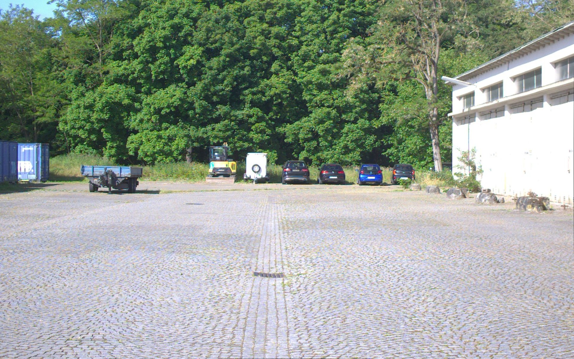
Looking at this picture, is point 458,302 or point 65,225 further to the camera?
point 65,225

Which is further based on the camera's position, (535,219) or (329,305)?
(535,219)

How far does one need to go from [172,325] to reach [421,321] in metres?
2.40

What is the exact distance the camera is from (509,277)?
43.9 feet

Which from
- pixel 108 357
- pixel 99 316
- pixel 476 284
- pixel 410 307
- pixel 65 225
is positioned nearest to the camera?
pixel 108 357

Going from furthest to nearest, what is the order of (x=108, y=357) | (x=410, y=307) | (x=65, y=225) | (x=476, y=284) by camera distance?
(x=65, y=225) > (x=476, y=284) > (x=410, y=307) > (x=108, y=357)

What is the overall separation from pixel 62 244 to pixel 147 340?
34.5 feet

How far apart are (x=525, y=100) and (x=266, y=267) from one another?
1027 inches

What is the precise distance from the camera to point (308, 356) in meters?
8.34

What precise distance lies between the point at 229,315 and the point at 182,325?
35.3 inches

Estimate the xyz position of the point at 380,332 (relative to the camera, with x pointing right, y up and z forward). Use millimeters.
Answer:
(878, -1431, 9415)

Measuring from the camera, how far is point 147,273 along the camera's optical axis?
47.4 ft

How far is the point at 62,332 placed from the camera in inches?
364

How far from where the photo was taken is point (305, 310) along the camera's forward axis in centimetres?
1112

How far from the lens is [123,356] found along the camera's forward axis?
8224 millimetres

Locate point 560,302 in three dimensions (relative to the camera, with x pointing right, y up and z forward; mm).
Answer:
(2945, -1339, 10932)

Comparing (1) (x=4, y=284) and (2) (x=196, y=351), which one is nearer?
(2) (x=196, y=351)

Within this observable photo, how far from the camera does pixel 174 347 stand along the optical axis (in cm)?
868

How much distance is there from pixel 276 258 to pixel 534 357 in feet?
31.9

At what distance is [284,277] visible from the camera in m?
14.9

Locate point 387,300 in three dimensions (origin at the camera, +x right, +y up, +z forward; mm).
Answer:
(1166, -1405, 11620)

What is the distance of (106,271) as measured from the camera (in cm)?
1454

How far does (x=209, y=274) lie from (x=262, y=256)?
121 inches
